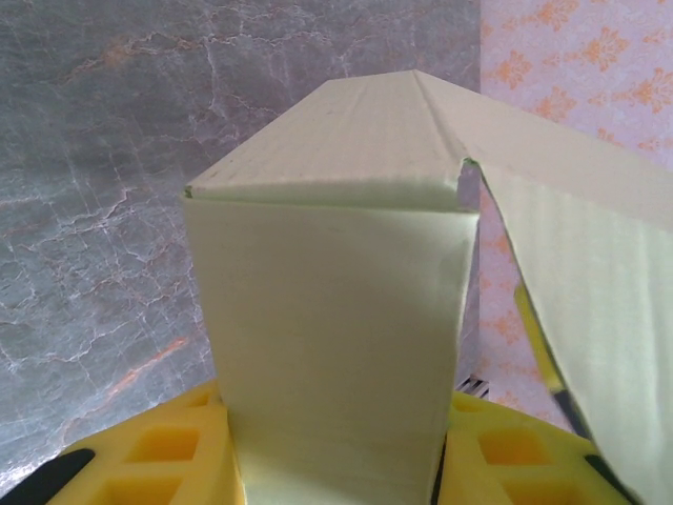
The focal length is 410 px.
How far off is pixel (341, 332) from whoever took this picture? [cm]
It's about 6.1 centimeters away.
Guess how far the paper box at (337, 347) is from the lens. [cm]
It's 6.3 centimeters away.
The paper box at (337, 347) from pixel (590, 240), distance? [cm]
roughly 3.7 centimeters
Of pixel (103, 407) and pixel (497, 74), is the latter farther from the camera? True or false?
true
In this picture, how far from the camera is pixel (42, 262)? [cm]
19.9 centimeters, roughly.
